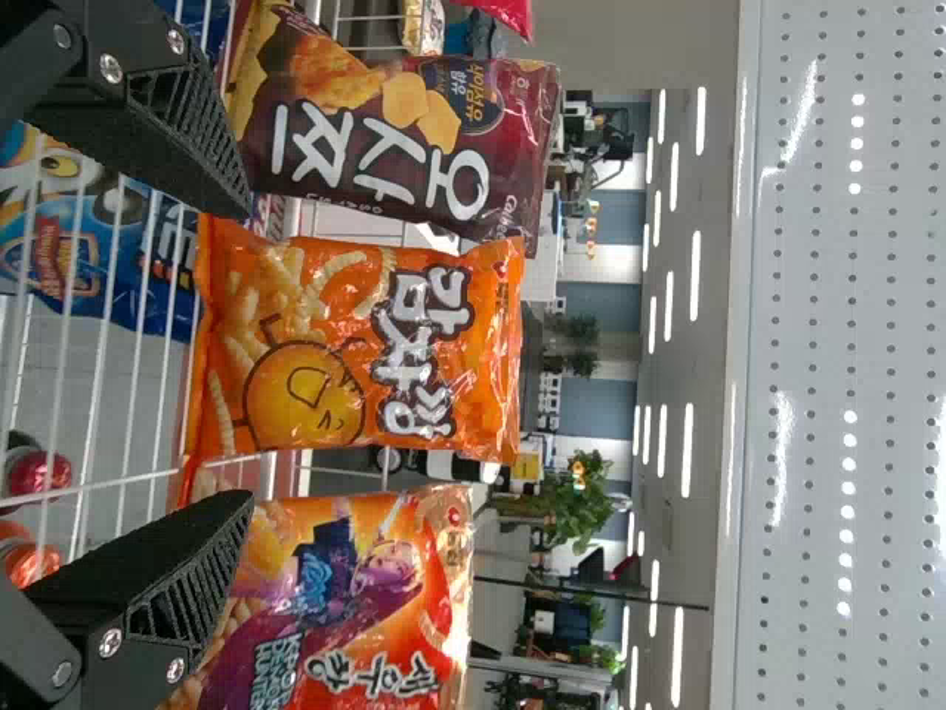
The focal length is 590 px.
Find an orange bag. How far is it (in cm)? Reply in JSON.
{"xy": [336, 343], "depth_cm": 37.3}
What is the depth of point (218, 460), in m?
0.381
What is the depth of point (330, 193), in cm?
39.7
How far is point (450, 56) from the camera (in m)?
0.421
